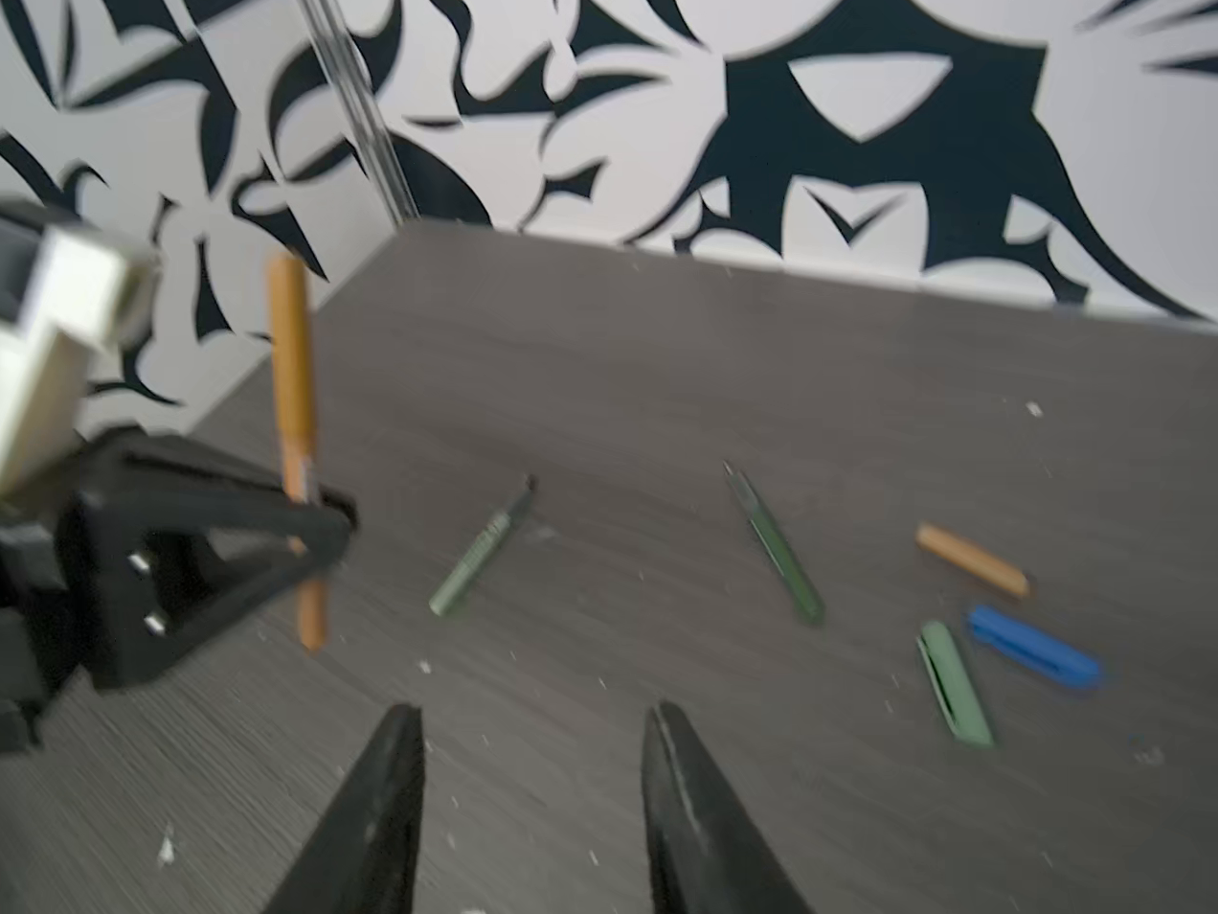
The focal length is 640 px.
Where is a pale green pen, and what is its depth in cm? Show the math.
Position in the image: (480, 557)
Edge pixels: (434, 613), (535, 482)
Span in pixels = sqrt((535 - 434)^2 + (613 - 482)^2) = 165 px
Physical span ≈ 11.7 cm
Depth = focal length * physical span / span in pixels = 640 * 11.7 / 165 = 45.4 cm
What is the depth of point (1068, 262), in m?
0.516
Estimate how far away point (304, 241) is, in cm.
83.6
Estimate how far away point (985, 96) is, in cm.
48.1
